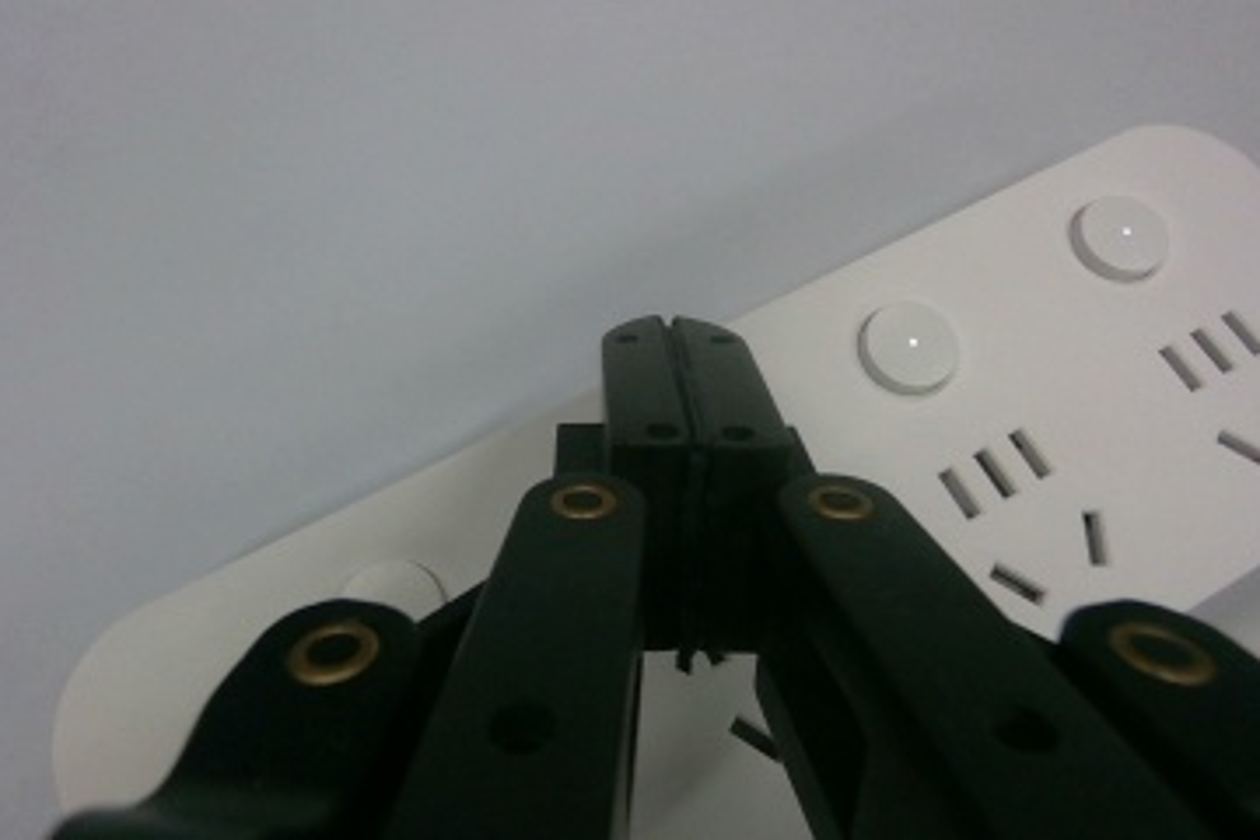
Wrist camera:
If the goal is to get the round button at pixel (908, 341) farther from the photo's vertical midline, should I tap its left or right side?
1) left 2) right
1)
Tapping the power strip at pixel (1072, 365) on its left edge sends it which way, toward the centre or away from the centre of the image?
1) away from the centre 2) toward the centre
1)
